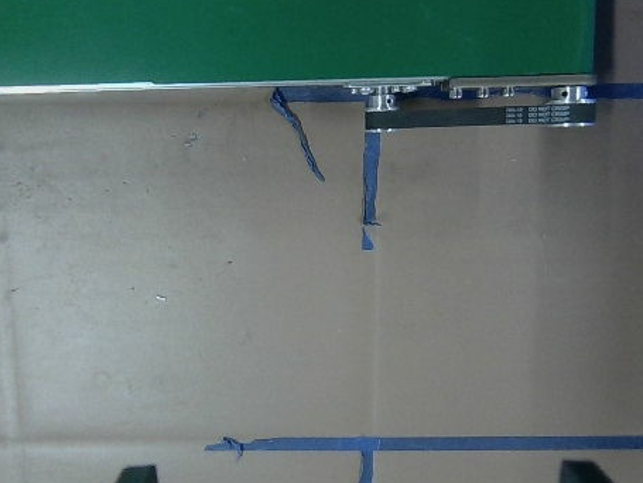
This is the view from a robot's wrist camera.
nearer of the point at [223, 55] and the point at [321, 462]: the point at [223, 55]
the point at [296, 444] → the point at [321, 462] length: 2.3cm
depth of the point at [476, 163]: 43.2cm
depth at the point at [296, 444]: 46.3cm
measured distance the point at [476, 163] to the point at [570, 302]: 11.6cm
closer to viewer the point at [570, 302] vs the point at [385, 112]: the point at [385, 112]
